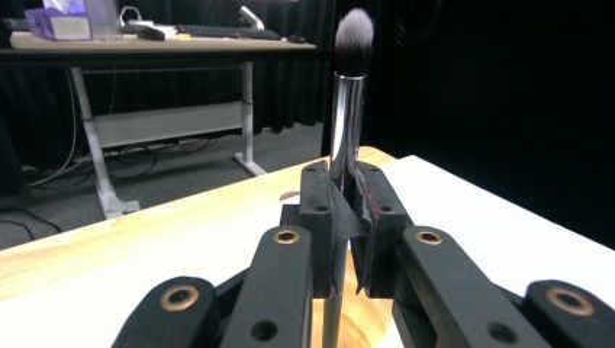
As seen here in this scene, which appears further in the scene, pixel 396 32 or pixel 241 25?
pixel 241 25

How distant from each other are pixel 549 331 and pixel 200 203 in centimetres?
40.5

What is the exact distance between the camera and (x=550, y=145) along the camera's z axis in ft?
3.108

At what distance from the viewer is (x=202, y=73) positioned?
61.54 inches

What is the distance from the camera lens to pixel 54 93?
1.468 metres

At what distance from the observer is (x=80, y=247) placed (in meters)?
0.333

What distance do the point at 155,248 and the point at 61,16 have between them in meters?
0.903

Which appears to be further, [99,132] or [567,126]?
[99,132]

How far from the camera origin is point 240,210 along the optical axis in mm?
411

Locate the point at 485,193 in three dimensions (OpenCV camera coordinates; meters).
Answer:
(0.270, 0.030, 0.472)

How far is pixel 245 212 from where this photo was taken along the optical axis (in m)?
0.408

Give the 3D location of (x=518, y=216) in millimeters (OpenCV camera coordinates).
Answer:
(290, 59, 425)

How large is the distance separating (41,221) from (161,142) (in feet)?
2.589

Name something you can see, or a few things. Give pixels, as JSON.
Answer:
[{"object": "makeup brush", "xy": [345, 109]}]

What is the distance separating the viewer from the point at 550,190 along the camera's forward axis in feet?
3.203

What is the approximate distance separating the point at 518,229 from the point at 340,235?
41.3 centimetres

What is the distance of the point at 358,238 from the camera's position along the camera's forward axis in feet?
0.281

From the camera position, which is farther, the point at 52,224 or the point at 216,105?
the point at 216,105
